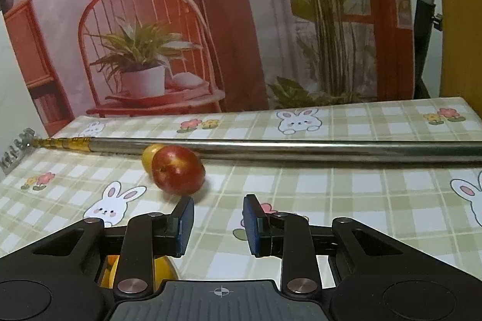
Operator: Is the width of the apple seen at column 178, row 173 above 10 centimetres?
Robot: No
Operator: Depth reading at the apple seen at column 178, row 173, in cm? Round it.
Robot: ~35 centimetres
